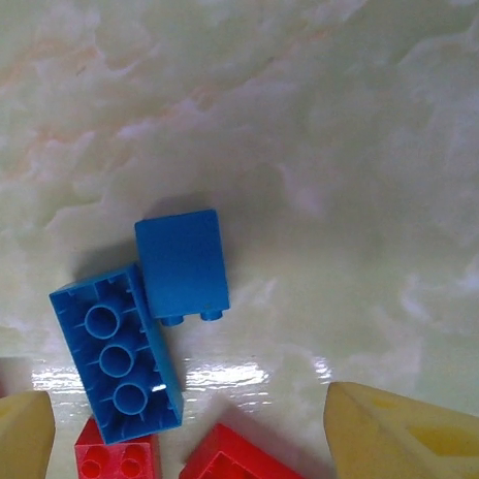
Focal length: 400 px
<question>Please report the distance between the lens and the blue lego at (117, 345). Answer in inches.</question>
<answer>approx. 5.9 inches</answer>
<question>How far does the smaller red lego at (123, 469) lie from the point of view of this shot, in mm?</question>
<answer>approx. 160 millimeters</answer>
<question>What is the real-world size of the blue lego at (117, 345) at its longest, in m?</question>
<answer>approx. 0.065 meters</answer>
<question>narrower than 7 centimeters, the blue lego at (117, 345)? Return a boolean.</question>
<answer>true</answer>
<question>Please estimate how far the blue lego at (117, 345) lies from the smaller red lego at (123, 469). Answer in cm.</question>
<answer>approx. 5.4 centimeters</answer>
